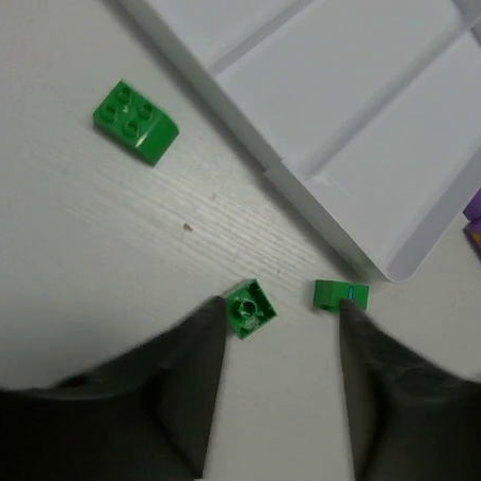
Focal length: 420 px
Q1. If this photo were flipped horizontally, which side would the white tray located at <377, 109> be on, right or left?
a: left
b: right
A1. a: left

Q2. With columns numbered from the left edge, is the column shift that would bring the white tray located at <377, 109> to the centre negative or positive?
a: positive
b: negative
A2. b: negative

